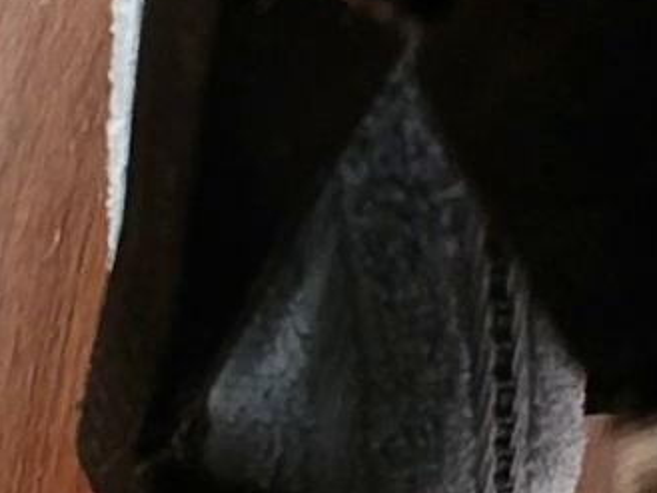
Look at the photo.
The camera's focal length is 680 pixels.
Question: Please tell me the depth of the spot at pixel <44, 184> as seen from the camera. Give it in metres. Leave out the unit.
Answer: 0.092

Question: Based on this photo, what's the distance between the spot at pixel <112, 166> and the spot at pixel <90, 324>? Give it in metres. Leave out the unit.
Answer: 0.024

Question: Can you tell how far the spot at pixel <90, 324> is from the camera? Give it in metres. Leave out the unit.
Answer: 0.096

